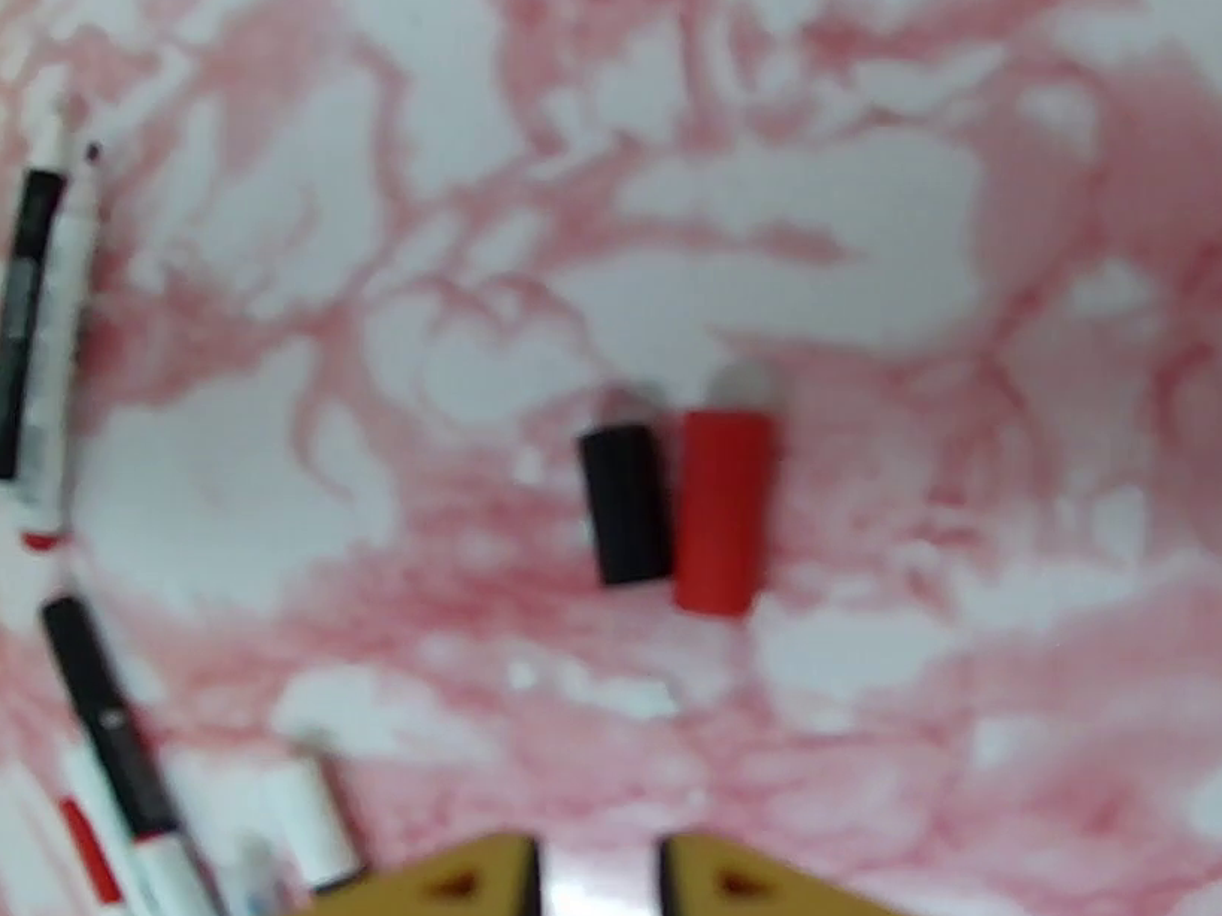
Does the black cap @ (624, 502) come in wider than 3 centimeters?
A: No
B: Yes

A

Considering the location of the black cap @ (624, 502), what displacement along the camera's left/right, up/down and forward/back would the red cap @ (730, 510) need to reach it? (Unit: centimeters)

left: 1.9 centimeters / up: 0.1 centimeters / forward: 1.0 centimeters

